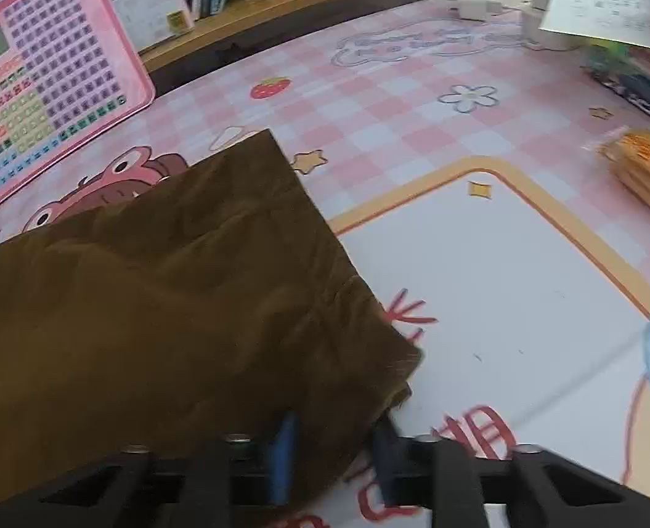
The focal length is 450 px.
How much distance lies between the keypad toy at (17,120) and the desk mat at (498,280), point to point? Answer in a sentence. The direct distance between the keypad toy at (17,120) and the desk mat at (498,280) works out to 19.2 inches.
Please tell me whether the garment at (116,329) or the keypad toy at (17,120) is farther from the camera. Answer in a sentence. Comparing how far the garment at (116,329) and the keypad toy at (17,120) are from the camera, the farther is the keypad toy.
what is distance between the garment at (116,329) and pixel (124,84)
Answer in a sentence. The 3D distance between the garment at (116,329) and pixel (124,84) comes to 13.3 inches.
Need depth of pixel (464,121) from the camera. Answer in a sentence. The z-distance from the camera to pixel (464,121) is 11.1 inches.
